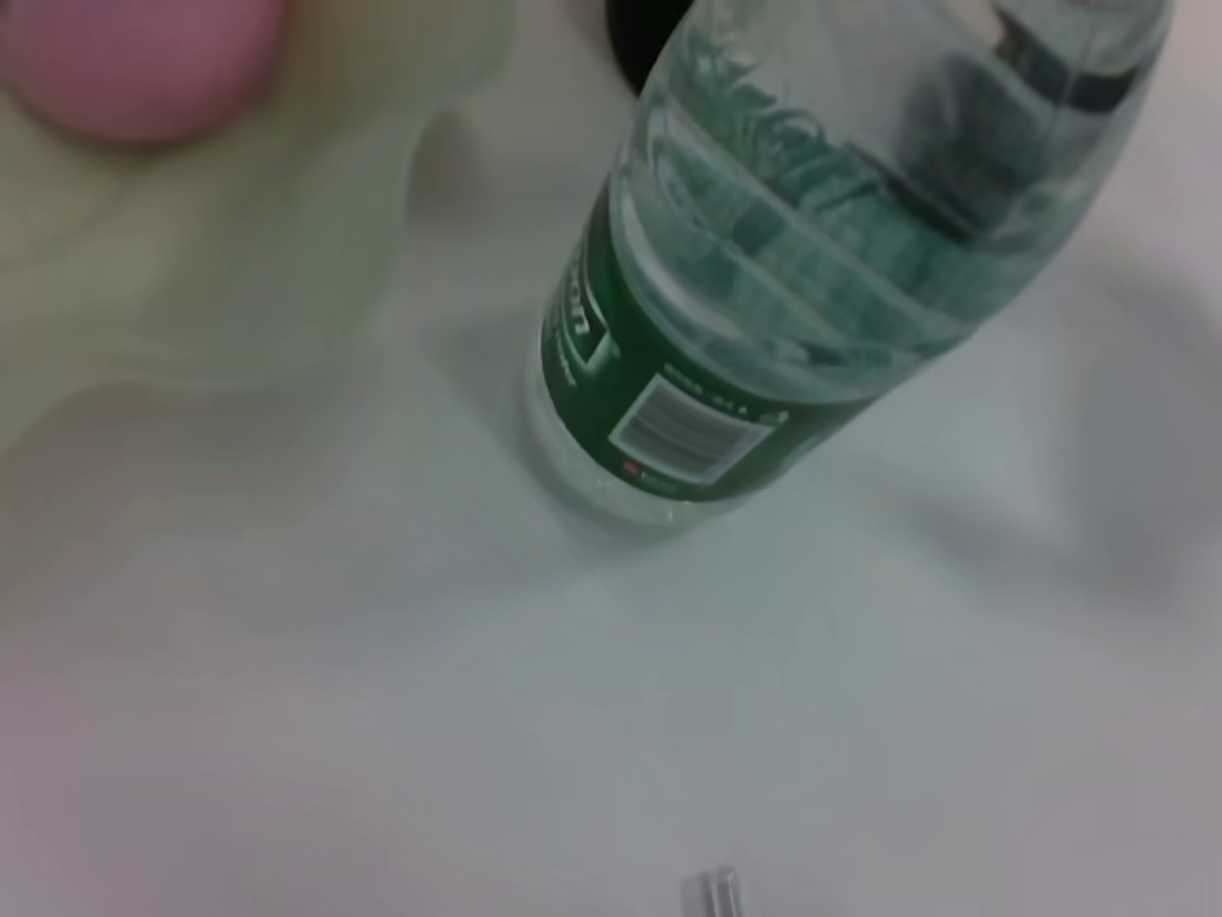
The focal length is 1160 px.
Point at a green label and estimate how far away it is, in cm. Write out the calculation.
Location: (608, 392)
Edges: (559, 294), (781, 471)
Size in pixels = sqrt((781 - 559)^2 + (471 - 294)^2) = 284 px
True size ≈ 5.2 cm
Depth = focal length * true size / size in pixels = 1160 * 5.2 / 284 = 21.2 cm
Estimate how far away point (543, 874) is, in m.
0.225
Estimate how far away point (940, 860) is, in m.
0.244
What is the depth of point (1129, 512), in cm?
28.3
